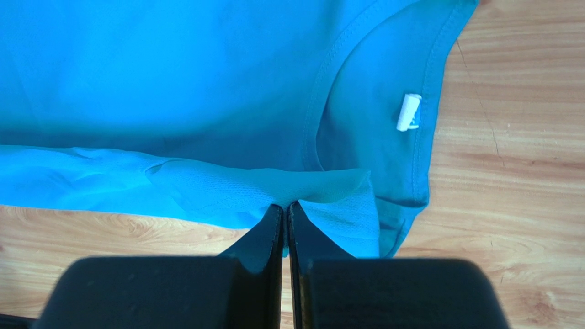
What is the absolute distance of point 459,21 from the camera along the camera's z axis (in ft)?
0.653

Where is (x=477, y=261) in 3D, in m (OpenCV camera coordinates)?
(0.170, 0.088, 0.263)

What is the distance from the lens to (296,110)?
23.9 centimetres

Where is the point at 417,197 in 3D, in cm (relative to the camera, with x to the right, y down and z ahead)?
(10.7, 2.8, 24.5)

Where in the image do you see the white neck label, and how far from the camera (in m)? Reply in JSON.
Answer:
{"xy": [408, 112], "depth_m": 0.216}

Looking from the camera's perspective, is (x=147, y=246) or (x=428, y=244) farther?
(x=147, y=246)

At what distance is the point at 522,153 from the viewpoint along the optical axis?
0.224 metres

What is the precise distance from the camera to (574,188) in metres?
0.228

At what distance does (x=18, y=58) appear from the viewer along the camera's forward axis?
26.1 cm

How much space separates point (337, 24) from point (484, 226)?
8.18 inches

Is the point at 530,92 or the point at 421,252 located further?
the point at 421,252

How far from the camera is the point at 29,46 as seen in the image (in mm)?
255

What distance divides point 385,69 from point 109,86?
0.763ft

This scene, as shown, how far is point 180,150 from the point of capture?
0.269 m

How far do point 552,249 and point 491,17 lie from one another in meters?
0.200

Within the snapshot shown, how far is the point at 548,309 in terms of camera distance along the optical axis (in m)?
0.269

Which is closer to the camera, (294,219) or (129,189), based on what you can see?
(294,219)

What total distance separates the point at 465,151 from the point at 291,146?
0.452 feet
